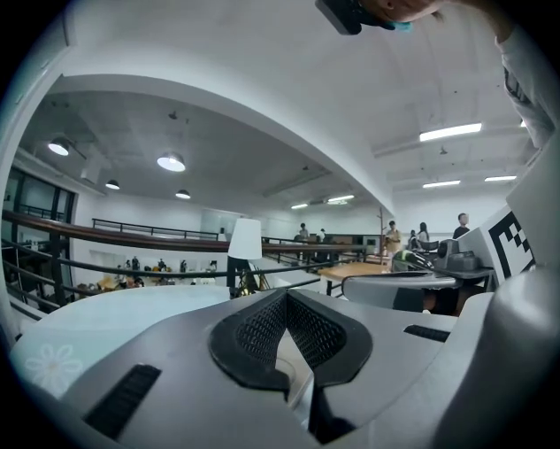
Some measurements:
In camera coordinates, the lamp at <244, 256> has a depth of 0.54 m.
The distance from the camera to the surface at <255, 252> comes out to 0.56 m.
Straight-line distance, the surface at <395, 261> to the lamp at <244, 256>: 1.41 m.
Looking through the camera, the surface at <387, 186> is about 3.73 m away.
The surface at <273, 145> is at a depth of 3.01 m.
The Euclidean distance from the surface at <260, 215> to the surface at <326, 181> measures 3.33 m.
Between the surface at <260, 215> and the surface at <395, 261>, the one that comes first in depth is the surface at <395, 261>.
The surface at <326, 181> has a depth from the camera of 4.69 m.
